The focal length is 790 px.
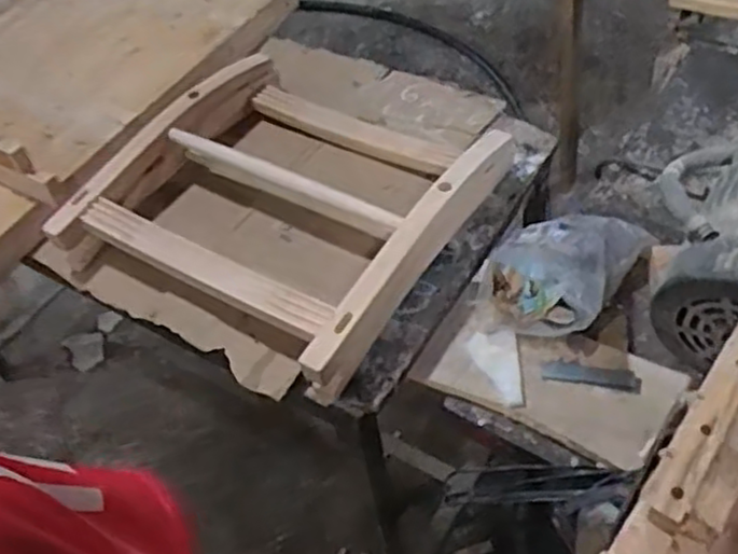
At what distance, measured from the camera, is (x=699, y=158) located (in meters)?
0.926

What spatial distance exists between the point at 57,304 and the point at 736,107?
1.601 m

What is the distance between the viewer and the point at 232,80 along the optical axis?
3.839ft

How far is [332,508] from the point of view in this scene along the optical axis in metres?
1.648

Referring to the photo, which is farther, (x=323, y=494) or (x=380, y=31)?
(x=380, y=31)

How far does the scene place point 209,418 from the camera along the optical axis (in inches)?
71.75

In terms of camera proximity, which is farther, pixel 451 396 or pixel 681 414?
pixel 451 396

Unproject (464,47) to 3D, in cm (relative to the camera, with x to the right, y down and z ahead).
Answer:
(33.6, -80.3, 276.6)

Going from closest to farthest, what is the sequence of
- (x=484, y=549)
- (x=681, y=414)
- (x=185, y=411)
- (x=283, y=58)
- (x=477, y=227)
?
(x=681, y=414) < (x=477, y=227) < (x=283, y=58) < (x=484, y=549) < (x=185, y=411)

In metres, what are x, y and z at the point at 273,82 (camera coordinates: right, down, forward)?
(-0.156, -0.317, 1.286)

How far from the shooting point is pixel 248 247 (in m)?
1.096

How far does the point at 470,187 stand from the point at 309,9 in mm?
2002

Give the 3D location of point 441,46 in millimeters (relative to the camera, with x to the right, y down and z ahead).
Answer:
(254, -808, 2771)

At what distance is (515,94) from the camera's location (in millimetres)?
2604

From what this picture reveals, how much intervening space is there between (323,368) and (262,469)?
3.233 ft

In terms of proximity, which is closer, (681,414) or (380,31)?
(681,414)

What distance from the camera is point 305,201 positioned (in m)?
1.060

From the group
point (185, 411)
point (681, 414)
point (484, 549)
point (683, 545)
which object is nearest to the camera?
point (683, 545)

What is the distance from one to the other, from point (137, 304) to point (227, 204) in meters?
0.199

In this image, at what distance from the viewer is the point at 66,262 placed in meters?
1.060

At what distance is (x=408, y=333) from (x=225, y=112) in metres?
0.467

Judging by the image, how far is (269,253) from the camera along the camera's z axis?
3.575 ft

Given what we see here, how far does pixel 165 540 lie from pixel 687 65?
124.0 cm
